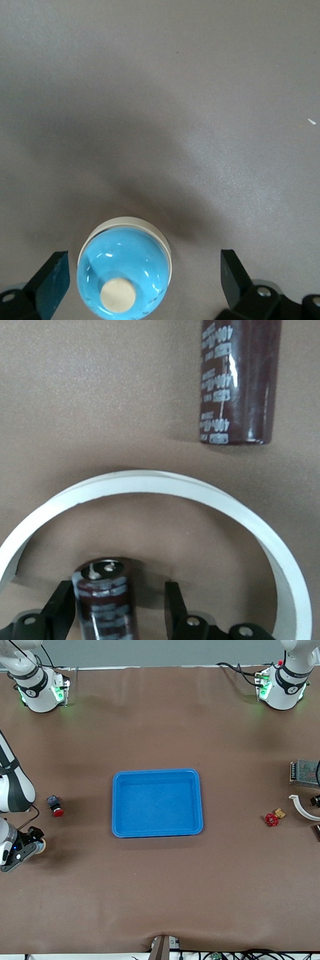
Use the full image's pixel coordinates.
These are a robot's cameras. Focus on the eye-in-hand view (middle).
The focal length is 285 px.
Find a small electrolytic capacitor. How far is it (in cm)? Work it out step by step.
Pixel: (106, 611)
Opposite edges: (78, 617), (135, 608)
Span in the image = √((135 − 78)² + (617 − 608)²) = 58 px
Physical span ≈ 2.8 cm
Depth = focal length × physical span ÷ span in the image = 285 × 2.8 ÷ 58 = 13.8 cm
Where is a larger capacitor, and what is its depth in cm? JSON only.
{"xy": [236, 383], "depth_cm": 10.7}
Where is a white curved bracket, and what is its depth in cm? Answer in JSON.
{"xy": [148, 480], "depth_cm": 12.0}
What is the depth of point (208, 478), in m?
0.14
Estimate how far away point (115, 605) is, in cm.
13.2
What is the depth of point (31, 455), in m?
0.14
